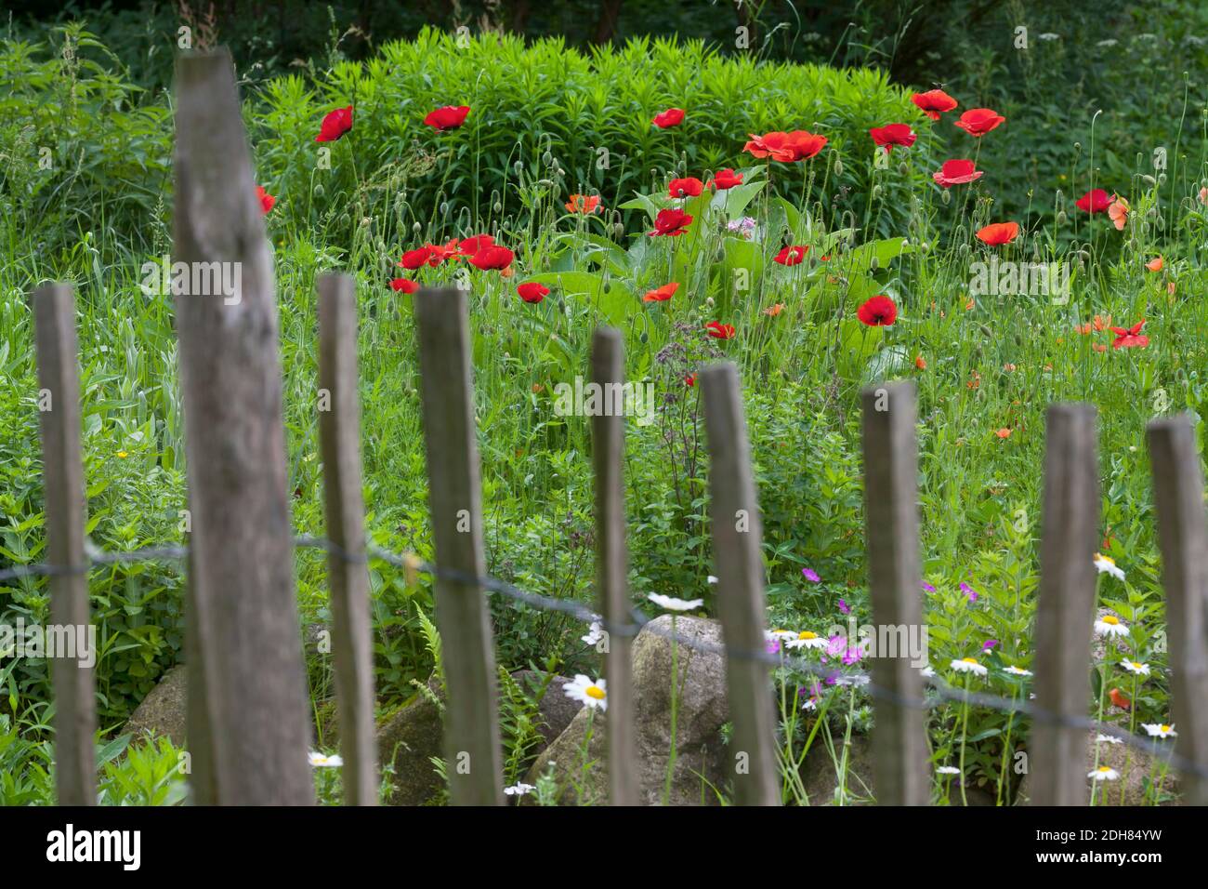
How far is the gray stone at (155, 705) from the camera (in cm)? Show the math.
Endpoints: (181, 664), (181, 745)
Actual span ≈ 17.8 cm
Span in the image = 745 − 664 = 81 px
Focal length ≈ 2580 px
Depth = focal length × actual span ÷ span in the image = 2580 × 17.8 ÷ 81 = 567.0 cm
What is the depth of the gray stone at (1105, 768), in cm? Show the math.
Endpoints: (1019, 785), (1178, 786)
Actual span ≈ 29.8 cm
Span in the image = √((1178 − 1019)² + (786 − 785)²) = 159 px
Depth = focal length × actual span ÷ span in the image = 2580 × 29.8 ÷ 159 = 483.5 cm
